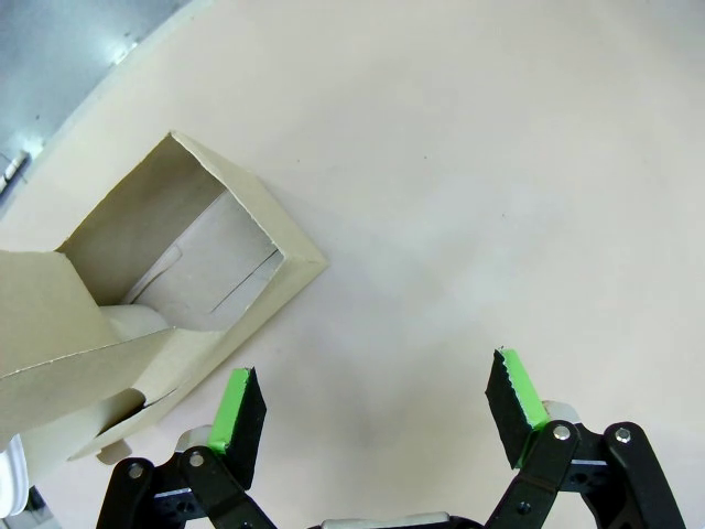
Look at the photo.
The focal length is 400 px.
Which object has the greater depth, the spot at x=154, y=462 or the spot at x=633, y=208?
spot at x=154, y=462
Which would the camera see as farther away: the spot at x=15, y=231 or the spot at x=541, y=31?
spot at x=15, y=231
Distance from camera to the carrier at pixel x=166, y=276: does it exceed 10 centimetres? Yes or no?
Yes.
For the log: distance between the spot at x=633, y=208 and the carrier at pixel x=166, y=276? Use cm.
32.0
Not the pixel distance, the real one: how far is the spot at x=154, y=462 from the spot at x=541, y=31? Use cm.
42.9
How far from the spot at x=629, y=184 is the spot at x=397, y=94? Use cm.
16.7
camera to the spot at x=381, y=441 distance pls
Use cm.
23.3
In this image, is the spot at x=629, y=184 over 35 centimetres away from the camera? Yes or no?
No.
